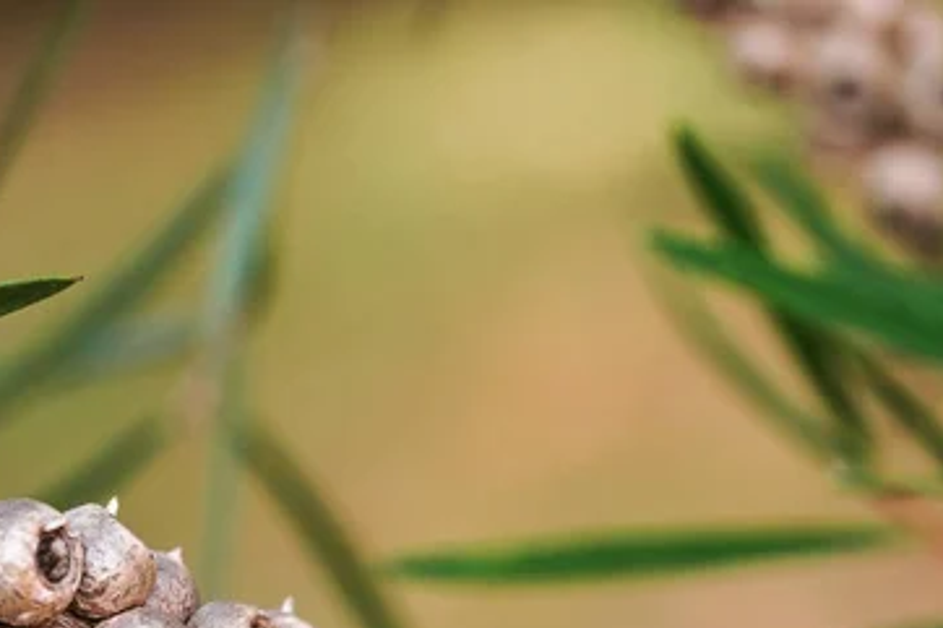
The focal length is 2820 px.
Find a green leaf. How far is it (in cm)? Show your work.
Location: (629, 553)
Edge pixels: (389, 569), (884, 538)
Apparent size = √((884 - 389)² + (569 - 538)²) = 496 px
Actual size ≈ 3.8 cm
Depth = focal length × actual size / apparent size = 2820 × 3.8 / 496 = 21.6 cm
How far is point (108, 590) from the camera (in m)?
0.141
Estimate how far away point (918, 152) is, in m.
0.258
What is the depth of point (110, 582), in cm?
14.1
